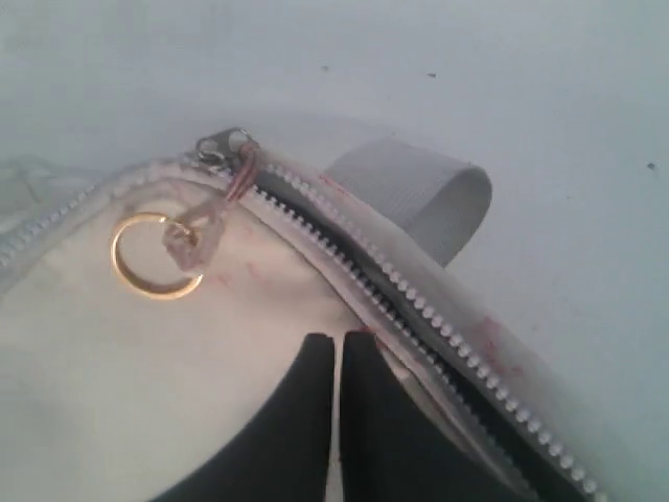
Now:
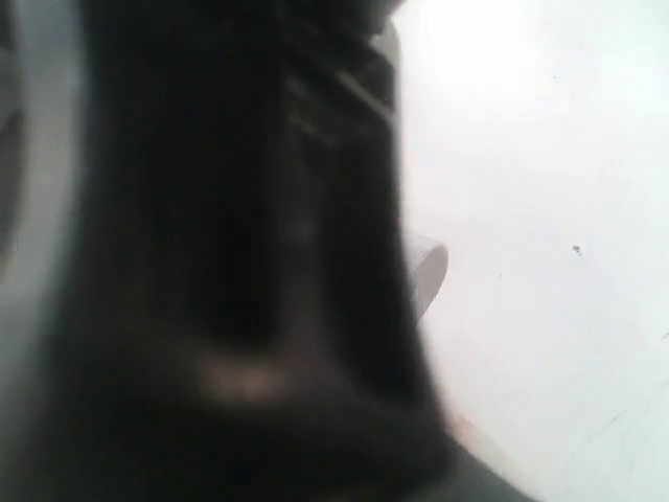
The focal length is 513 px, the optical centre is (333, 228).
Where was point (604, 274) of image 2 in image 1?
out of view
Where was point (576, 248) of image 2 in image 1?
[651, 165]
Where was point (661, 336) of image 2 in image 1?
out of view
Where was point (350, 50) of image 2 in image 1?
out of view
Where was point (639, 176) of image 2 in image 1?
out of view
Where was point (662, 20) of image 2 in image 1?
out of view
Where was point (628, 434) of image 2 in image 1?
out of view
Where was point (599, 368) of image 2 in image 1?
out of view
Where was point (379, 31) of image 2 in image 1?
out of view
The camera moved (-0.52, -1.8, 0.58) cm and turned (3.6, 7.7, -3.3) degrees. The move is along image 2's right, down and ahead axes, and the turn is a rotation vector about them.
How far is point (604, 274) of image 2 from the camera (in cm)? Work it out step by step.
Same point in image 1: out of view, so can't triangulate
Depth ≈ 27.6 cm
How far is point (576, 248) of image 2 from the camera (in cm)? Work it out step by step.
Same point in image 1: (651, 165)
Lens distortion: small
Without the rotation = (651, 165) rotated by (-3.6, -7.7, 3.3) degrees = (563, 216)
Shift in y = 216 - 248 = -32 px
Pixels from centre = 216 - 228 = -12 px
Depth = (focal length × move down - pixels from centre × move ahead) / shift = (513 × (-1.8) - (-12) × 0.58) / (-32) = (-923.4 - (-6.96)) / (-32) = -916.44 / (-32) = 28.6 cm
